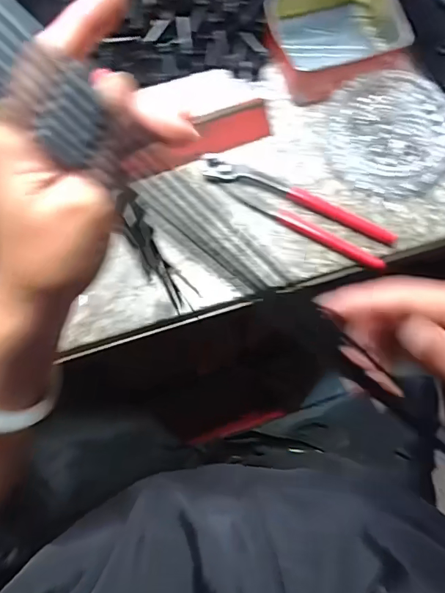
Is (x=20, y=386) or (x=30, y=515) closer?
(x=20, y=386)

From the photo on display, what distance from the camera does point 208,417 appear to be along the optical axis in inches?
32.47

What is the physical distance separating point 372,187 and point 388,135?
0.06 m

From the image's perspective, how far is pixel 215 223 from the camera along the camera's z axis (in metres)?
0.45

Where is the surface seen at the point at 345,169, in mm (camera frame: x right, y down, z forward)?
(123, -126, 437)

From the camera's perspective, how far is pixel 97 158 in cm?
17.7

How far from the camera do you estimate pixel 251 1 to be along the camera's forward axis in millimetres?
464

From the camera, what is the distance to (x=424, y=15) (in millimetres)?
466

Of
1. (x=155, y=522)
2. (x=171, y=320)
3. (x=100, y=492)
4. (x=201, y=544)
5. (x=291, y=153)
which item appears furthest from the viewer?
(x=100, y=492)

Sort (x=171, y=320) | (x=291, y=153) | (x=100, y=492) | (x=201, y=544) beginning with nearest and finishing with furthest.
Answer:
(x=201, y=544) → (x=171, y=320) → (x=291, y=153) → (x=100, y=492)

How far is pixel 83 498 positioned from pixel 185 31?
543 millimetres

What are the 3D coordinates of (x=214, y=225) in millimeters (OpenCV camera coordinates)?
(-8, -72, 445)

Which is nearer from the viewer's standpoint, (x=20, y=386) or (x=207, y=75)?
(x=20, y=386)

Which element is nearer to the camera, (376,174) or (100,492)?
(376,174)

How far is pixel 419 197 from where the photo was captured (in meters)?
0.44

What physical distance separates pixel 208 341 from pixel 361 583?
23.36 inches

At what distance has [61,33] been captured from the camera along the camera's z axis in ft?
0.58

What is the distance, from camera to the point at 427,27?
1.530 ft

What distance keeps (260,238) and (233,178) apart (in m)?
0.07

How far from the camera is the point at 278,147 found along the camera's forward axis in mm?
457

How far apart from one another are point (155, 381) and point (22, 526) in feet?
1.16

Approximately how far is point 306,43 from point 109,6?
335 millimetres

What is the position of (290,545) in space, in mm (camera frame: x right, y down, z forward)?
(42, 153, 269)
